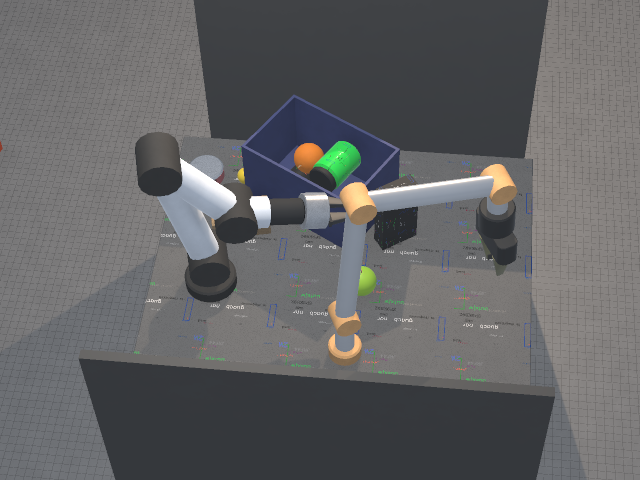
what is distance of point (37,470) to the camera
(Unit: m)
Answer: 3.43 metres from the camera.
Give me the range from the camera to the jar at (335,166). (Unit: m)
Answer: Around 2.95 metres.
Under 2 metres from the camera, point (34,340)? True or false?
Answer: False
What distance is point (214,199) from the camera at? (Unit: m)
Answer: Roughly 2.67 metres.
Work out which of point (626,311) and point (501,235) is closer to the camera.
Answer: Pretty sure it's point (501,235).
